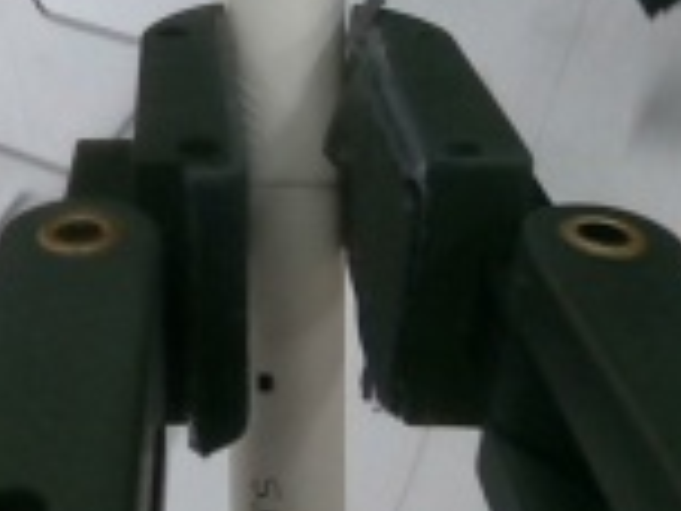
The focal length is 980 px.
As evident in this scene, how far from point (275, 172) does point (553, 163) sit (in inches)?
10.14

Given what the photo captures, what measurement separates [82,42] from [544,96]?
182 mm

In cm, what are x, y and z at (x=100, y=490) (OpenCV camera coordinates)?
(-1.4, 1.3, 5.5)

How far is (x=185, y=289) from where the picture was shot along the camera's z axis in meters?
0.083

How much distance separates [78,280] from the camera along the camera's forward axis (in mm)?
71

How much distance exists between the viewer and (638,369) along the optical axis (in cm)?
6.8

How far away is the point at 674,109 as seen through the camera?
362 millimetres

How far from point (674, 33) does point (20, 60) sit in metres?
0.255

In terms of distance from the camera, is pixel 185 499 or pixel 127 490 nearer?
pixel 127 490

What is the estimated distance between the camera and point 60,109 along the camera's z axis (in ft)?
0.882

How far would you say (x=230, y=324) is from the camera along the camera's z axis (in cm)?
8.6

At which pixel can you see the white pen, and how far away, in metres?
[288,203], 0.099 metres

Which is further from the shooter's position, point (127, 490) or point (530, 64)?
point (530, 64)

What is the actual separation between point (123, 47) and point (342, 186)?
0.160m

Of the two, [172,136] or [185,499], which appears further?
[185,499]

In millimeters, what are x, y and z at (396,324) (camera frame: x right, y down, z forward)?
(5, 6, 89)

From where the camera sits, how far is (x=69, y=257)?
74mm

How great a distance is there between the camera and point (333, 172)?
10.1 centimetres
